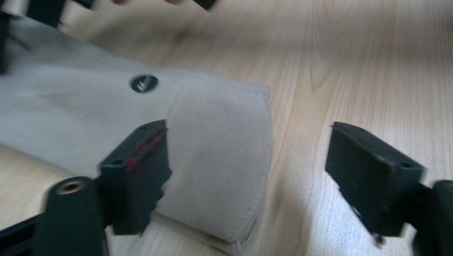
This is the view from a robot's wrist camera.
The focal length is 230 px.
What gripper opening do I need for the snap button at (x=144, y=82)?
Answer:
About 12 mm.
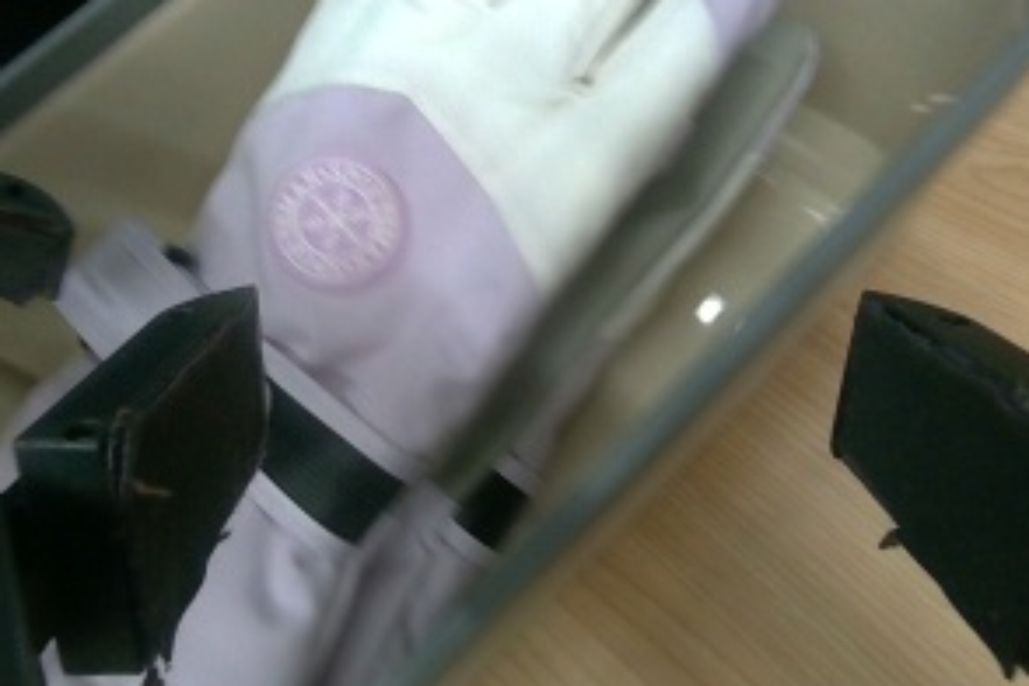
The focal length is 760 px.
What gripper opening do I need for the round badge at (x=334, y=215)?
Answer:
About 30 mm.
